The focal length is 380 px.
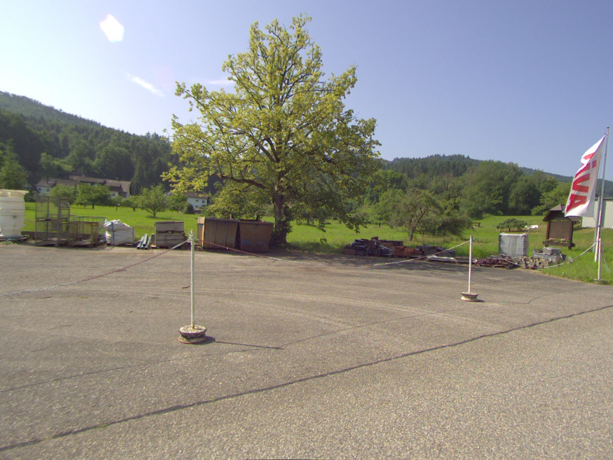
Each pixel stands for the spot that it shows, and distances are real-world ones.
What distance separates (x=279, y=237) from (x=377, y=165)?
603cm

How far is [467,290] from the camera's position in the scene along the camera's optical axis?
27.5 ft

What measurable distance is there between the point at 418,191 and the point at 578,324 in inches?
1595

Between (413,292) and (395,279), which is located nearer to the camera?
(413,292)

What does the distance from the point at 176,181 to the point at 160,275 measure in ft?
35.7

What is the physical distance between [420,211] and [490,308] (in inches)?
1645

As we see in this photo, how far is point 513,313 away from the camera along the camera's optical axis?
6850 millimetres

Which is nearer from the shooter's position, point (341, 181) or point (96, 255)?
point (96, 255)

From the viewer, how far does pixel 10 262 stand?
9795mm

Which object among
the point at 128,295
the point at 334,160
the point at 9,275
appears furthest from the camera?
the point at 334,160

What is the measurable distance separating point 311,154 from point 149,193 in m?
55.8

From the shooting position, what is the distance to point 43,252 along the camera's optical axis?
1188 centimetres

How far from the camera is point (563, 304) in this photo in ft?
25.9

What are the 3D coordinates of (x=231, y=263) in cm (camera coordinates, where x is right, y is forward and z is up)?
(-244, 1210, -103)

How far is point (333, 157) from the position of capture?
63.4 feet

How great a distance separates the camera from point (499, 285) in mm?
10245

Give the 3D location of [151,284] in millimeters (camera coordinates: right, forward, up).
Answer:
(-3326, 7939, -1123)

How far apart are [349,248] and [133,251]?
9.56 meters

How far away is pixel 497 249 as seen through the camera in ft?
57.7

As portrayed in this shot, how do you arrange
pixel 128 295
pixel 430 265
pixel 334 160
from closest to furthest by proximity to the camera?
pixel 128 295
pixel 430 265
pixel 334 160

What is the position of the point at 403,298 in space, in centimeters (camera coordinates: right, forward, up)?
(201, 792, -137)

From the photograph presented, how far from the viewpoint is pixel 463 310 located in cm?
700

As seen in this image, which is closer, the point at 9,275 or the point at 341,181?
the point at 9,275
